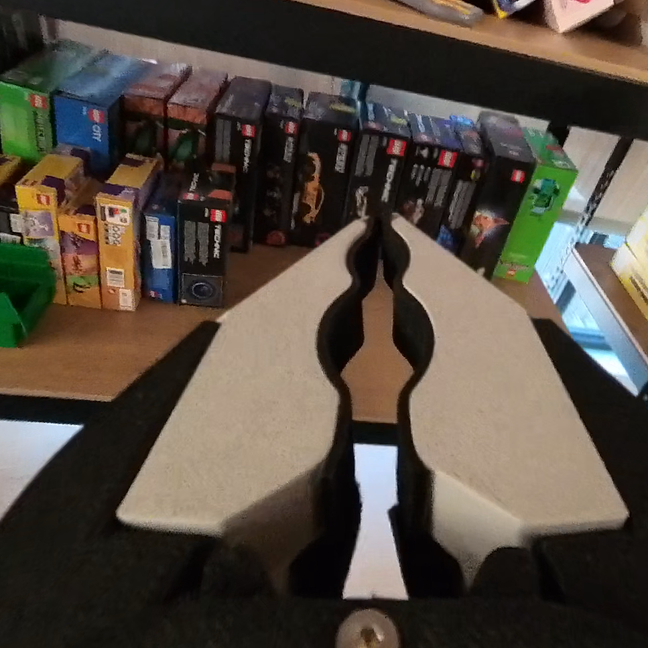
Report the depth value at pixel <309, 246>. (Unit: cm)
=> roughly 106 cm
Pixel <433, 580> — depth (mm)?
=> roughly 501 mm
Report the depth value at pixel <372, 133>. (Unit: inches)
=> roughly 35 in
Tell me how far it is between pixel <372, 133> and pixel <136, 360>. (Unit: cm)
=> roughly 52 cm
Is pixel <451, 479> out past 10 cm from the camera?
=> nope
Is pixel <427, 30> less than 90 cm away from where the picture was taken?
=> yep
